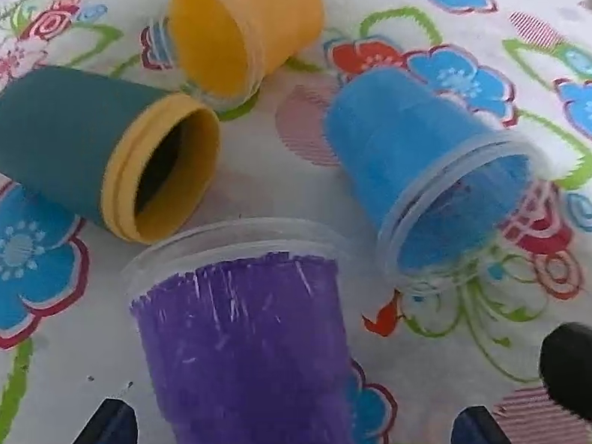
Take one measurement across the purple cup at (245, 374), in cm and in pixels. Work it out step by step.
Actual span: about 5.8 cm
Endpoints: (152, 384), (352, 364)
Apparent span = sqrt((352 - 152)^2 + (384 - 364)^2) = 201 px
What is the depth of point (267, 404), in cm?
11.7
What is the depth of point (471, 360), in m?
0.18
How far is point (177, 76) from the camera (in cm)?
25.6
